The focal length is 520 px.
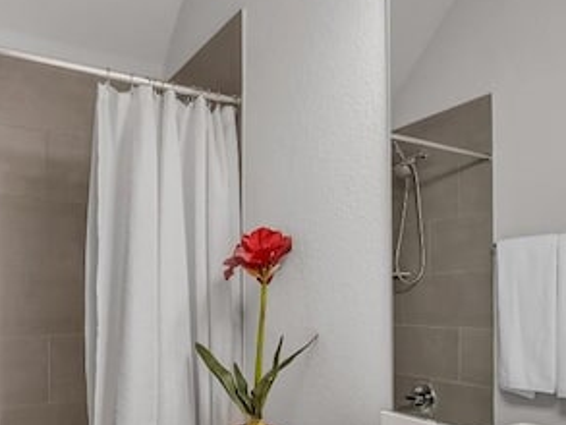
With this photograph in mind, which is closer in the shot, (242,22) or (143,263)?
(143,263)

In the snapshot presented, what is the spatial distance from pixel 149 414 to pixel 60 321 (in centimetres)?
86

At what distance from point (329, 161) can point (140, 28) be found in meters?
1.38

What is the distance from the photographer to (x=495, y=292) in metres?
1.03

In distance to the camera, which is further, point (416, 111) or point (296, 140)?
point (296, 140)

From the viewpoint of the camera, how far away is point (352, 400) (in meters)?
1.28

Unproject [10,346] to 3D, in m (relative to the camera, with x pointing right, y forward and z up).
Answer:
(-1.11, 1.99, -0.55)

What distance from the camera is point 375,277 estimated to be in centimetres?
127

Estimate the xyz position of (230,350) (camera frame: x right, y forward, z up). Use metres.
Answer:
(-0.18, 1.68, -0.46)

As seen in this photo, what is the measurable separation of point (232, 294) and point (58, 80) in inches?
50.0

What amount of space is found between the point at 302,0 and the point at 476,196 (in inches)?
33.0

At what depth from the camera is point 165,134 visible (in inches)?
66.3

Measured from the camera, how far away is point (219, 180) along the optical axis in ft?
5.84

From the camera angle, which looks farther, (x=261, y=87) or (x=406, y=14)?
(x=261, y=87)

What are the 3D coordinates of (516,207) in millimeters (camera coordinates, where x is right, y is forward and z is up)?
(424, 1013, 0)

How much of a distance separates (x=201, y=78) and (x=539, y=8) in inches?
55.6

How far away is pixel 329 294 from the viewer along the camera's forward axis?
1.39m

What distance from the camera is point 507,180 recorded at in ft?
3.40

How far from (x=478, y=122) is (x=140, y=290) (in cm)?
99

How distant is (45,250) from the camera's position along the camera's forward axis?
2.13 m

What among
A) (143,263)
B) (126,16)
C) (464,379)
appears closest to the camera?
(464,379)

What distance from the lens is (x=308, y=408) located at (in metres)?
1.41

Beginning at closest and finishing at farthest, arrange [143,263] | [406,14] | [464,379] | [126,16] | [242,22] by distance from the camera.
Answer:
[464,379] < [406,14] < [143,263] < [242,22] < [126,16]
